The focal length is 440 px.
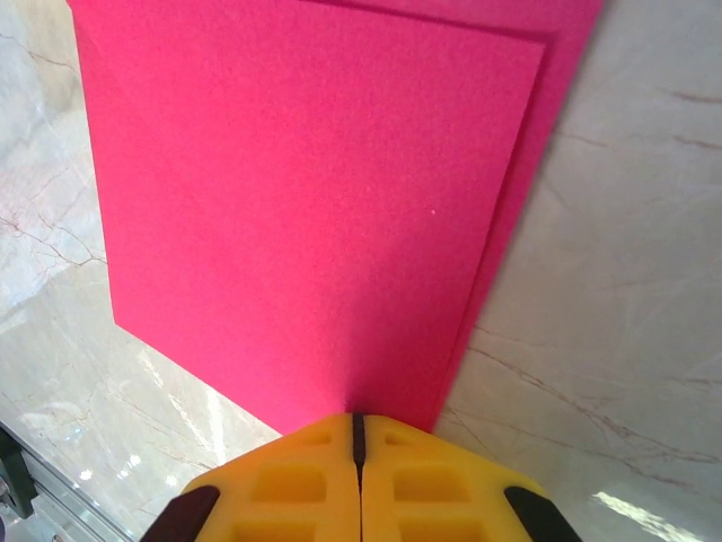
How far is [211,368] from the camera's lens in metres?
0.11

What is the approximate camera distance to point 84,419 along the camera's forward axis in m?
0.18

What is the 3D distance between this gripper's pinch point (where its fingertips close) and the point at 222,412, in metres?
0.05

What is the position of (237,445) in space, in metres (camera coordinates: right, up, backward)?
(-0.033, -0.048, -0.123)

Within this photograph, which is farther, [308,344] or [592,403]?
[308,344]

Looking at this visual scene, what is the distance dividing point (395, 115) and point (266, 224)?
0.03m

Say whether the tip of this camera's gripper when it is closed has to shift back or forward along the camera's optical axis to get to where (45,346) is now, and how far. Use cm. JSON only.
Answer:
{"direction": "forward", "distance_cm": 7.6}

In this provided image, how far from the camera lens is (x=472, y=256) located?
0.210ft

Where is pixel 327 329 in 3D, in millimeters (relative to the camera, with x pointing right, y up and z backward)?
(-5, -11, -85)

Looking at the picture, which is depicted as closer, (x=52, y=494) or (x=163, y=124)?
(x=163, y=124)

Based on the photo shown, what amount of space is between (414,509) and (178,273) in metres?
0.07

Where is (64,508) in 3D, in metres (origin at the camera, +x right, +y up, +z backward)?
(-0.168, -0.136, -0.254)

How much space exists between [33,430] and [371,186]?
9.72 inches

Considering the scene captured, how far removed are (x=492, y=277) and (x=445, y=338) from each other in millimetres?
14

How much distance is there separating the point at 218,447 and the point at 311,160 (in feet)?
0.32

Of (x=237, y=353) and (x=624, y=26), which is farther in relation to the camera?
(x=237, y=353)

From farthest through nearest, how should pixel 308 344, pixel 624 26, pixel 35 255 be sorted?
pixel 35 255
pixel 308 344
pixel 624 26

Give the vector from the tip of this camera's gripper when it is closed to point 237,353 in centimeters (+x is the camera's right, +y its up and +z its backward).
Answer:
(-2.9, 1.6, -1.1)

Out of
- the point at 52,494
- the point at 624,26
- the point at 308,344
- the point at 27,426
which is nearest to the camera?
the point at 624,26

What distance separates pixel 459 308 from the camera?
69 millimetres

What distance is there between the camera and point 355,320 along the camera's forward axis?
8.0 cm

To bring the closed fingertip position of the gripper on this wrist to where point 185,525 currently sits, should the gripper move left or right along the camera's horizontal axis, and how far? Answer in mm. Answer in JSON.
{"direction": "left", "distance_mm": 23}

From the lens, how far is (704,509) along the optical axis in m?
0.06

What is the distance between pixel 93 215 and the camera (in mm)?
114

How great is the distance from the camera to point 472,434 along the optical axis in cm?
7.9

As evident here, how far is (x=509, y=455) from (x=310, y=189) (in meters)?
0.06

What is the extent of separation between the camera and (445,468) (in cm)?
6.9
